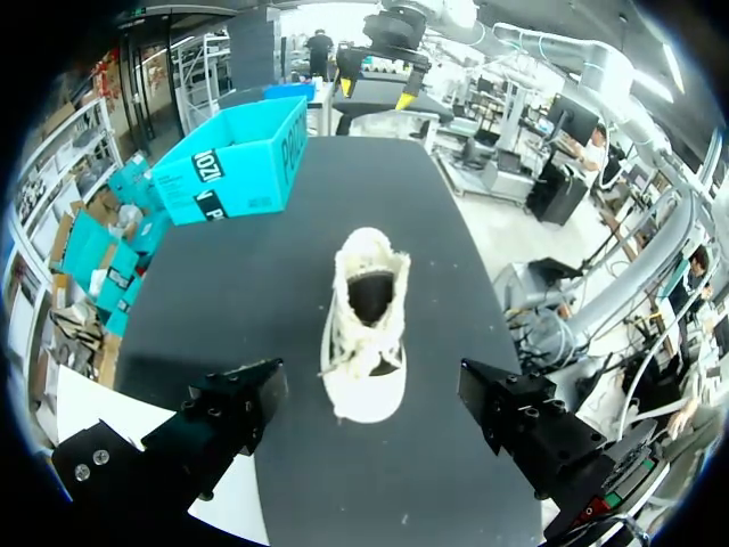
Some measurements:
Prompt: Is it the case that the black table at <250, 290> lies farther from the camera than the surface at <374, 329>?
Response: Yes.

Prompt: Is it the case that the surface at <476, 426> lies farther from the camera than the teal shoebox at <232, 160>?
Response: No.

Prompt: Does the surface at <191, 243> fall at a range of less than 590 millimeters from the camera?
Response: Yes.

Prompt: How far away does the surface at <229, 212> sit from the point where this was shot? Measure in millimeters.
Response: ~414 millimeters.

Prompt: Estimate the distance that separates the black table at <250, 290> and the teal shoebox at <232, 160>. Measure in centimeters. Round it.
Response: ~23 centimeters.

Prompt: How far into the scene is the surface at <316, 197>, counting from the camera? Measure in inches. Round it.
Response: ~19 inches.

